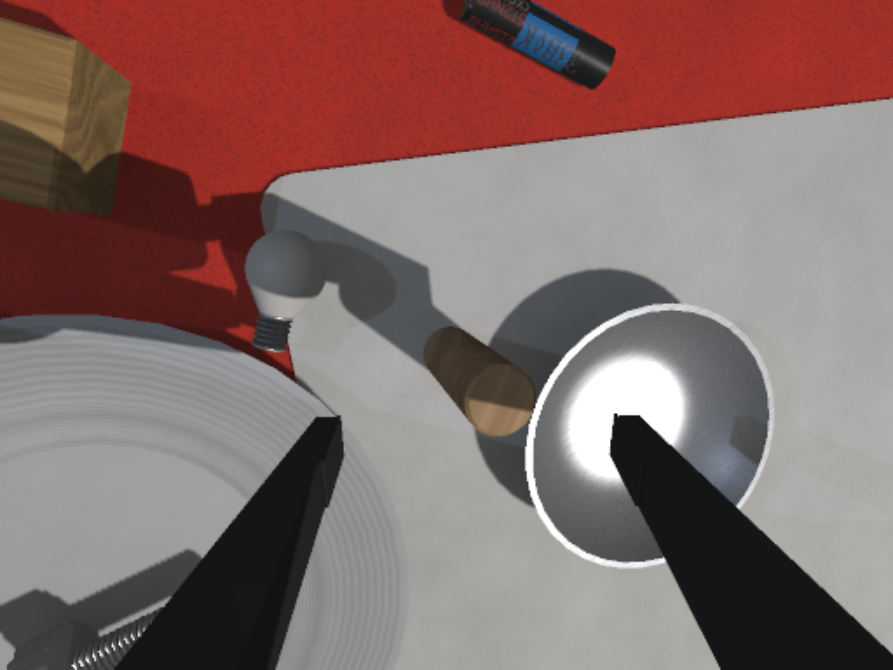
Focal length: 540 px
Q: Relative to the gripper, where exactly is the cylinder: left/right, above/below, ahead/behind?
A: That's 0.001 meters right, 0.013 meters up and 0.011 meters forward.
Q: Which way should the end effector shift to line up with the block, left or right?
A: I'd say left.
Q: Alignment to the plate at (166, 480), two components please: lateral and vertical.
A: 0.128 meters left and 0.049 meters down.
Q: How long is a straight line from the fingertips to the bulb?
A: Something like 0.091 meters.
